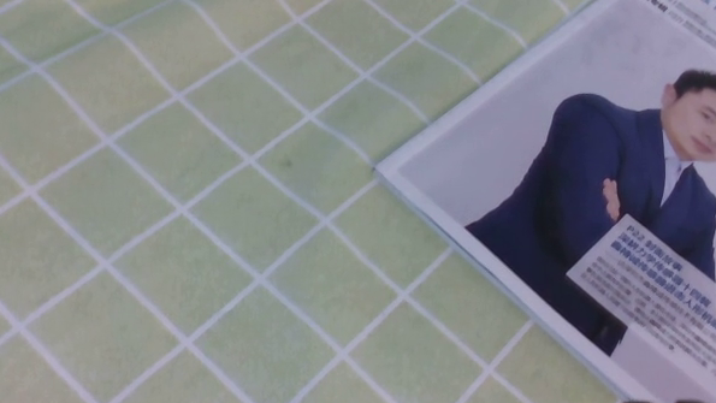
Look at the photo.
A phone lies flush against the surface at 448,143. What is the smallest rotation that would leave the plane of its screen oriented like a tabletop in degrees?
1
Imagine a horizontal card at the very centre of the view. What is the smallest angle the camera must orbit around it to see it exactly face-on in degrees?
31
